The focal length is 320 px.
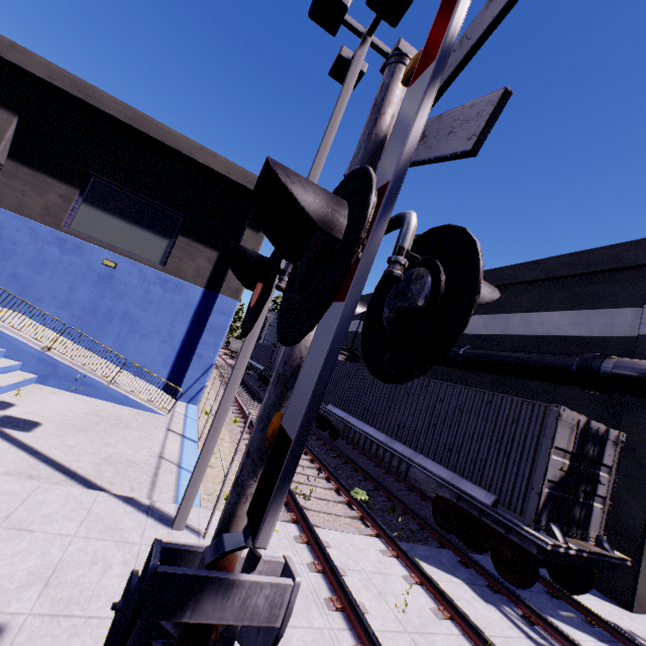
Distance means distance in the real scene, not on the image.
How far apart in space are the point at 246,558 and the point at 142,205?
52.4 feet

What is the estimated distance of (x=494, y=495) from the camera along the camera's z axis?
300 inches

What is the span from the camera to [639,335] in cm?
1009

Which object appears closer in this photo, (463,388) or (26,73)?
(463,388)

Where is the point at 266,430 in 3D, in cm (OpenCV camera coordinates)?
(-30, 58, 175)

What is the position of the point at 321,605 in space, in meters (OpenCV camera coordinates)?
(-0.02, 4.00, 4.57)

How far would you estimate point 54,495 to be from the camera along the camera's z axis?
4.90m

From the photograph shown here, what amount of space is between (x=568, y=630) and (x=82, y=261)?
18314 millimetres

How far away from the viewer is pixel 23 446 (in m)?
6.13

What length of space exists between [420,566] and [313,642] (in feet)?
10.4

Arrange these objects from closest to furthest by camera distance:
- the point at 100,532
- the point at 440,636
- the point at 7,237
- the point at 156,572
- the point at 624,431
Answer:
1. the point at 156,572
2. the point at 100,532
3. the point at 440,636
4. the point at 624,431
5. the point at 7,237

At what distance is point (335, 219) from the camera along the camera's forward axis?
1.10m

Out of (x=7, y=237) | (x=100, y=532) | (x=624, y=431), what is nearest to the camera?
(x=100, y=532)

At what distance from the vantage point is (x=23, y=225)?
12.6 m

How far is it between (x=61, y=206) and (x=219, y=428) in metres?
13.4

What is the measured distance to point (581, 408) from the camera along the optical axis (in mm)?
10938

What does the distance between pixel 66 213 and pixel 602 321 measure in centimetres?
2078

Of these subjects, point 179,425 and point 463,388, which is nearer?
point 463,388

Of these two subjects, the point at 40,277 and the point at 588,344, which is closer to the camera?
the point at 588,344

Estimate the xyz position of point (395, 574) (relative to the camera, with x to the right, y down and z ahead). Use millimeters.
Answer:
(1352, 4718, 6051)

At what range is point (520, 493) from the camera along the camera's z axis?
7176 millimetres

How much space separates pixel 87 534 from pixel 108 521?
0.41 metres

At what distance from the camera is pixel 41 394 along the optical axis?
9156 mm
